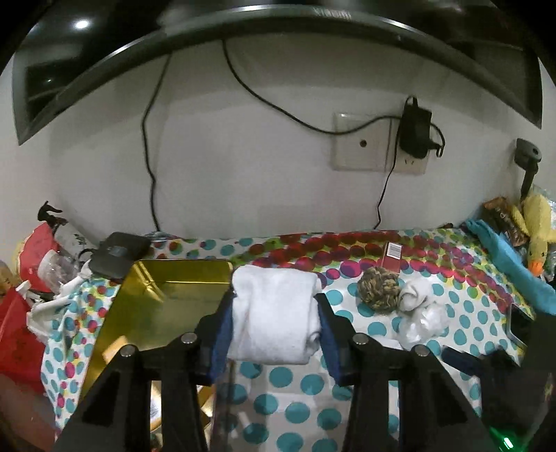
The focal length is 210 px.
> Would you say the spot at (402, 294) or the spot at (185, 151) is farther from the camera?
The spot at (185, 151)
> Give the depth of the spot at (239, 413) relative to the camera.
15.8 centimeters
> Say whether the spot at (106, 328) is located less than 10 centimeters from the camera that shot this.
No
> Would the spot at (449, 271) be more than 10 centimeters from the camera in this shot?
Yes
